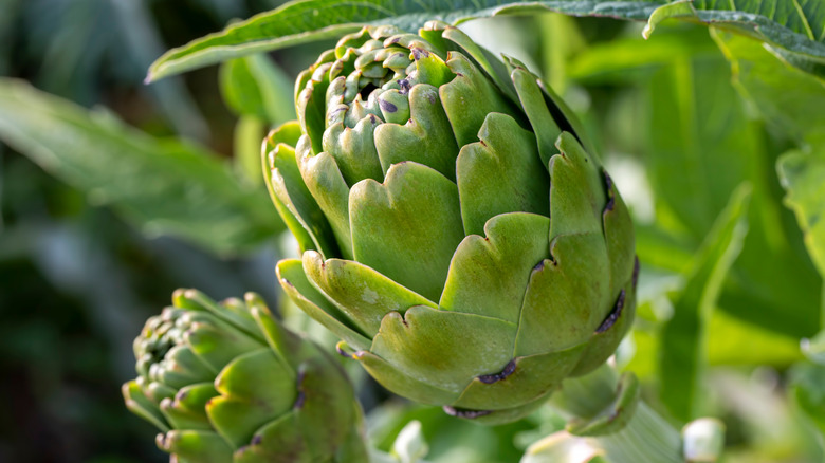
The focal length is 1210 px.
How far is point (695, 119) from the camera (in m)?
0.491
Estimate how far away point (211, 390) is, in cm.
35.3
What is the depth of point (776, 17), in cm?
32.7
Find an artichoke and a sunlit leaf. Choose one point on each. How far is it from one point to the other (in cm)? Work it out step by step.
Artichoke: pixel (451, 222), depth ≈ 31.2 cm
Sunlit leaf: pixel (699, 311), depth ≈ 42.0 cm
Offset in the image plane ≈ 9.5 cm
Depth offset = 42.0 - 31.2 = 10.8 cm
Straight-line distance = √(offset in the image plane² + depth offset²) = √(9.5² + 10.8²) = 14.4 cm
